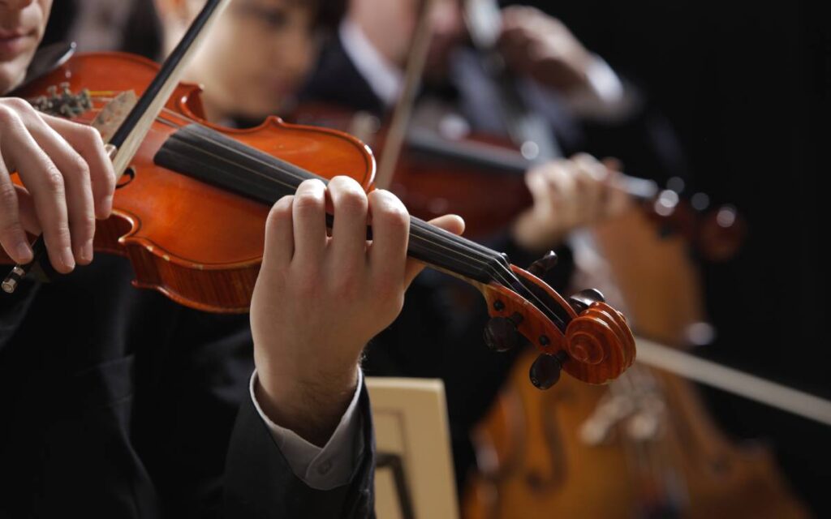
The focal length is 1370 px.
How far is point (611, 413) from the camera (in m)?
1.733
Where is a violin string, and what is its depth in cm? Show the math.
Position in the image: (438, 233)
Opposite edges: (99, 97), (564, 323)
Apparent span = sqrt((564 - 99)^2 + (323 - 97)^2) = 517 px
Actual span: about 30.1 cm
Depth = focal length * actual span / apparent span = 1370 * 30.1 / 517 = 79.8 cm
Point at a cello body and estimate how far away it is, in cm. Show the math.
Position in the image: (625, 421)
Opposite edges: (560, 516), (699, 294)
Apparent span = sqrt((699 - 560)^2 + (516 - 294)^2) = 262 px
Actual span: about 33.6 cm
Depth = focal length * actual span / apparent span = 1370 * 33.6 / 262 = 175.7 cm
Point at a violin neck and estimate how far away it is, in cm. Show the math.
Position in the image: (286, 181)
Opposite edges: (166, 141), (505, 266)
Apparent span = sqrt((505 - 166)^2 + (266 - 141)^2) = 361 px
Actual span: about 22.5 cm
Depth = focal length * actual span / apparent span = 1370 * 22.5 / 361 = 85.4 cm
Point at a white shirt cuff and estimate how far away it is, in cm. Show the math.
Position in the image: (319, 457)
Opposite edges: (256, 411), (359, 458)
Apparent span = sqrt((359 - 256)^2 + (458 - 411)^2) = 113 px
Actual span: about 7.0 cm
Depth = focal length * actual span / apparent span = 1370 * 7.0 / 113 = 84.9 cm
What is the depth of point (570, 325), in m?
0.766
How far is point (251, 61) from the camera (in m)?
1.438
